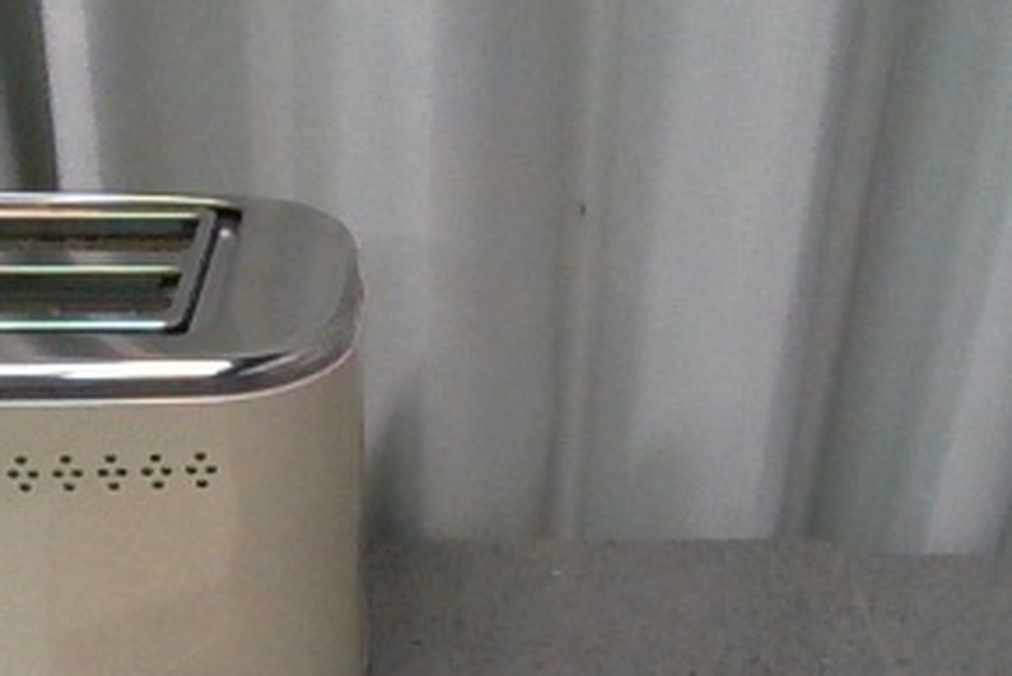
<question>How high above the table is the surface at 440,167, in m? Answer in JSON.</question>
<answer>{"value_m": 0.179}</answer>
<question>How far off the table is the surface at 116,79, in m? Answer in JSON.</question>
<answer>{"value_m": 0.212}</answer>
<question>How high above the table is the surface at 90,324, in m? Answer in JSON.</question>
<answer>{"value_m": 0.184}</answer>
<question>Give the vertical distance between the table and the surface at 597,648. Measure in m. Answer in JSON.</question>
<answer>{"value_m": 0.000}</answer>
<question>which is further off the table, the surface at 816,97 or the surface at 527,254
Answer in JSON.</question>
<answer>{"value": "surface at 816,97"}</answer>
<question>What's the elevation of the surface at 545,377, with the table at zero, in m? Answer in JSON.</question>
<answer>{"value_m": 0.062}</answer>
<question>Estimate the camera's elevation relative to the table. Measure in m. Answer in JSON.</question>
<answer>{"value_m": 0.352}</answer>
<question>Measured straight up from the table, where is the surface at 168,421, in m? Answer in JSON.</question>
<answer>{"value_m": 0.165}</answer>
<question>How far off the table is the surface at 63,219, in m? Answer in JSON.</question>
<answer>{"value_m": 0.186}</answer>
